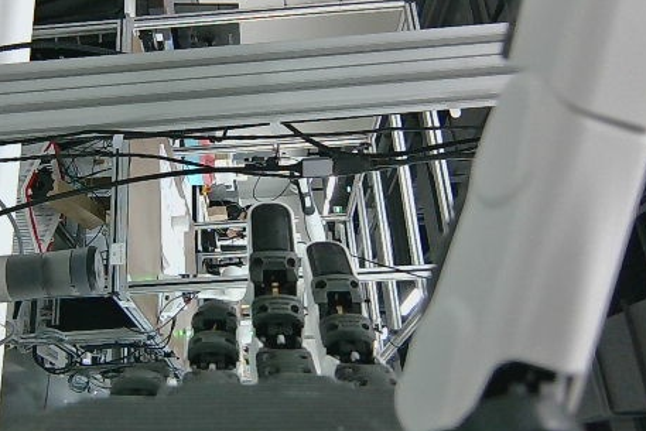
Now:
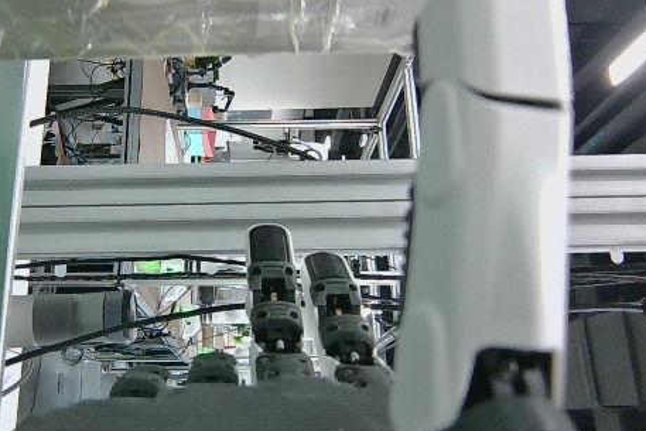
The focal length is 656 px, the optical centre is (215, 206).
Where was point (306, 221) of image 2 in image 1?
[188, 97]
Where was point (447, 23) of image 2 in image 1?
moved
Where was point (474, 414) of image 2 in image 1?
on the gripper
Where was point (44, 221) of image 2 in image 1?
out of view
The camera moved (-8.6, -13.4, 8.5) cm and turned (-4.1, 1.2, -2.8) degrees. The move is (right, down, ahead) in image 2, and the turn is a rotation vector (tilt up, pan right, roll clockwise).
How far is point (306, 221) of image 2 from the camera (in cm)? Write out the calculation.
Match in image 1: (188, 97)
Lens distortion: small
Corrected for the turn = (188, 97) rotated by (4.1, -1.2, 2.8) degrees = (180, 46)
Parallax in y = 46 − 221 = -175 px
Pixels from centre = 46 − 206 = -160 px
Depth = (focal length × move down − pixels from centre × move ahead) / parallax = (656 × (-13.4) − (-160) × 8.5) / (-175) = (-8790.4 − (-1360)) / (-175) = -7430.4 / (-175) = 42.5 cm
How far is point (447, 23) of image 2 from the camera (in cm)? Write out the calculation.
Match in image 1: it moved, so can't triangulate
Estimated depth ≈ 8.1 cm
